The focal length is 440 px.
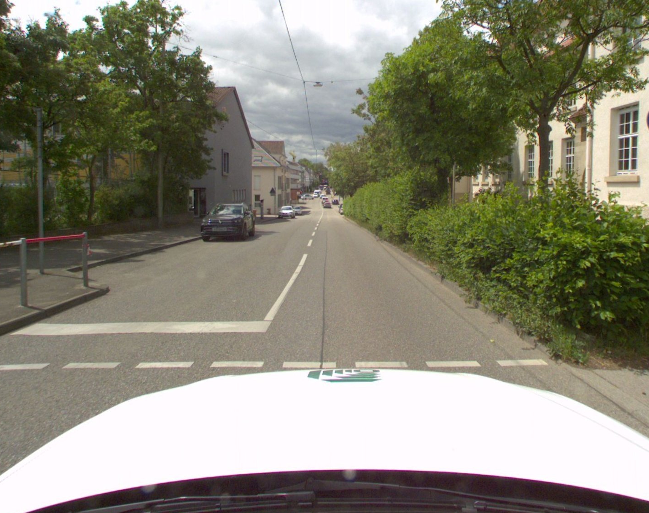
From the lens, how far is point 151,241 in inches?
666

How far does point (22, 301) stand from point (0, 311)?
550 millimetres

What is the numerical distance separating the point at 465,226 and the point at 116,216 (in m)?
19.2

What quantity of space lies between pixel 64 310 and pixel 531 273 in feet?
20.6

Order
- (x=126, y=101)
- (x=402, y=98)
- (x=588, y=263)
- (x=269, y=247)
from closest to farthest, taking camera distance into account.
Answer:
(x=588, y=263) → (x=402, y=98) → (x=269, y=247) → (x=126, y=101)

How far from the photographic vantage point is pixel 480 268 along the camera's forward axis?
703 cm

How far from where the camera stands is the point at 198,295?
7537 mm

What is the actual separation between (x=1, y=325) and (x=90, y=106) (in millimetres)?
12792

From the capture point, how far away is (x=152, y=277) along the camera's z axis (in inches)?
371

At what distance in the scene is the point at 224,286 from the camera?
332 inches

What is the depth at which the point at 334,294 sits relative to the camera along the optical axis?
7.59 meters

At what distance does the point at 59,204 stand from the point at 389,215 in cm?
1308

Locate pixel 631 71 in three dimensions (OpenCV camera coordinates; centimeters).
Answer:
(541, -320, 728)

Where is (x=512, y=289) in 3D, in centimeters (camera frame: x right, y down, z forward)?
(242, 40, 570)

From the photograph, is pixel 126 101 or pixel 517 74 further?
pixel 126 101

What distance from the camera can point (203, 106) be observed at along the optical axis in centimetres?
2515

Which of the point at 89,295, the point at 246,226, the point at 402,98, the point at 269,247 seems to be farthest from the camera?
the point at 246,226

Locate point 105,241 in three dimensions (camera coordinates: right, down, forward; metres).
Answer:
(-7.98, -0.59, 16.47)

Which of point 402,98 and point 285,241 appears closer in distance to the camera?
point 402,98

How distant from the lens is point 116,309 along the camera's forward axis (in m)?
6.74

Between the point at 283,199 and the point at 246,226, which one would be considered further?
the point at 283,199

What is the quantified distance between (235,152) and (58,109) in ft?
95.1

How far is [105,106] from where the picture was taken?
16310 millimetres
